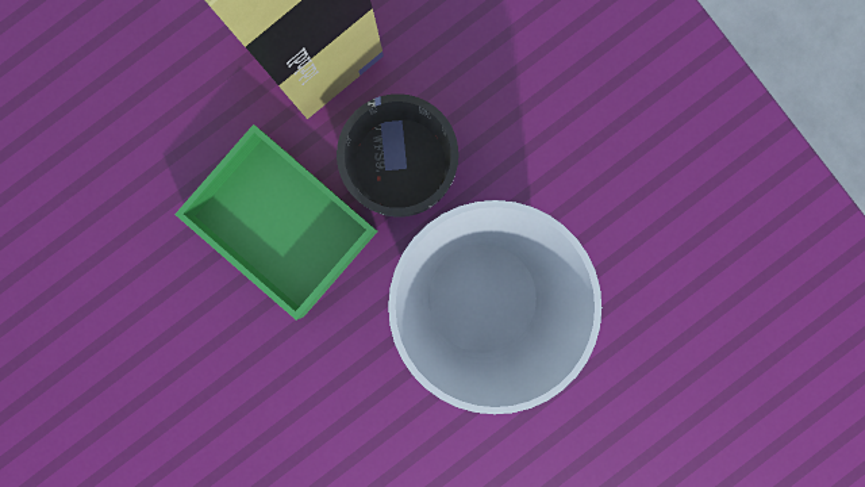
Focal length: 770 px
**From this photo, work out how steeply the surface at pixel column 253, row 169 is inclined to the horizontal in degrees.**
0

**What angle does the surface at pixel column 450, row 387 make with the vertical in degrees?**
10

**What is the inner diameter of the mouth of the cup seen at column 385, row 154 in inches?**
2

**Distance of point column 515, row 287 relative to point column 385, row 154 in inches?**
4

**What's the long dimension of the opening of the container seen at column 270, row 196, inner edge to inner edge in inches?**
3

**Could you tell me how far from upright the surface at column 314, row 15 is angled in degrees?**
0

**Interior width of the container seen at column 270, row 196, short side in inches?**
2

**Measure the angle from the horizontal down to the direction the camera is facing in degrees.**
88

